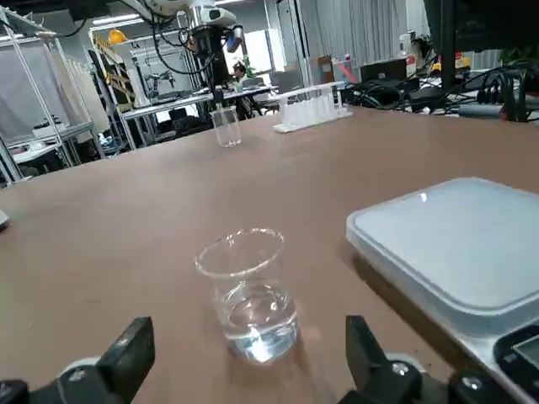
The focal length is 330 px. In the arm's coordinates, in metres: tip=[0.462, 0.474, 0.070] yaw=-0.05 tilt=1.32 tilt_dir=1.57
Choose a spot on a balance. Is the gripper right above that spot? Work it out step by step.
Balance: pixel (472, 253)
Where the gripper would land: below the image
Error right in the image ~ 0.137 m
Error up in the image ~ 0.058 m
Image right, in the arm's axes = (cos(yaw), sin(yaw)) = (cos(-0.05), sin(-0.05)) = (0.999, -0.050)
Image up, in the arm's axes = (-sin(yaw), cos(yaw)) = (0.050, 0.999)
Move = error right * image right + error up * image up = 0.137 * (0.999, -0.050) + 0.058 * (0.050, 0.999) = (0.140, 0.051) m
Goal = tip + move = (0.462, 0.474) + (0.140, 0.051) = (0.602, 0.525) m
Distance to move = sqrt(0.140**2 + 0.051**2) = 0.149 m
Lined up (within 0.02 m)? 0.149 >= 0.02, so no
